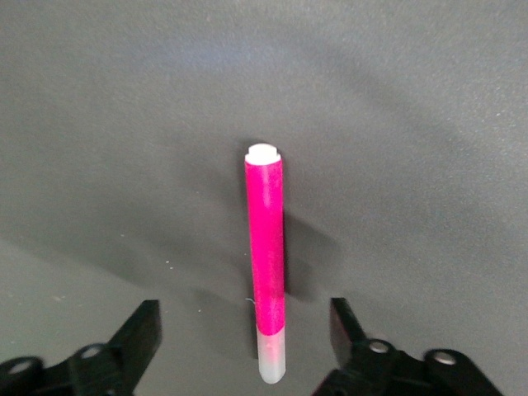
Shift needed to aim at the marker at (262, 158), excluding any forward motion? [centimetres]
right 0.9 and up 8.2
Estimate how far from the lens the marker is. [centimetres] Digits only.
13.1
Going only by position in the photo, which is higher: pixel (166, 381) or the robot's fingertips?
the robot's fingertips
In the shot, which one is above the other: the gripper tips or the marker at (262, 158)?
the marker at (262, 158)
